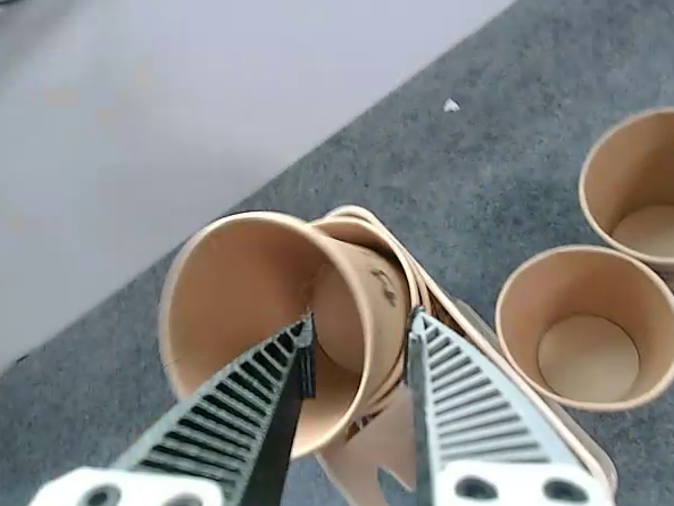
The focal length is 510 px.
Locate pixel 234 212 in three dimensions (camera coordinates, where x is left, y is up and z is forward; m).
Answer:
(0.097, 0.039, 0.486)

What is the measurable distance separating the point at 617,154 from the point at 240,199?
31.9 cm

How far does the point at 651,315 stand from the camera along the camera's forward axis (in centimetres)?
24.6

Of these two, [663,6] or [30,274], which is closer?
[663,6]

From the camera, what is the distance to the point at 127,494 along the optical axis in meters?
0.07

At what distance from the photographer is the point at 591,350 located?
11.93 inches

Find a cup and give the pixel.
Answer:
[238,309]

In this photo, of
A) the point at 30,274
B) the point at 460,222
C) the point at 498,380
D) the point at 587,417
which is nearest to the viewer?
the point at 498,380

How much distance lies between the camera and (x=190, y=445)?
90 mm

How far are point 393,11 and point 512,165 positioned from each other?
5.64 inches

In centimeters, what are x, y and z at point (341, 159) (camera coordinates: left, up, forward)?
(-0.4, 8.0, 44.0)

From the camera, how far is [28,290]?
0.49 metres

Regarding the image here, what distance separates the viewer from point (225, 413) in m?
0.10

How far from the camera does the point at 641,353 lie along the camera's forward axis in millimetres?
283

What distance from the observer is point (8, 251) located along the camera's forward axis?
0.44 m

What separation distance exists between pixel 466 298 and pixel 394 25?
0.21 metres

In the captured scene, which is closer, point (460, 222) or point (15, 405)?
point (460, 222)

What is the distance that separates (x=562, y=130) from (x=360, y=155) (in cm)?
15.5
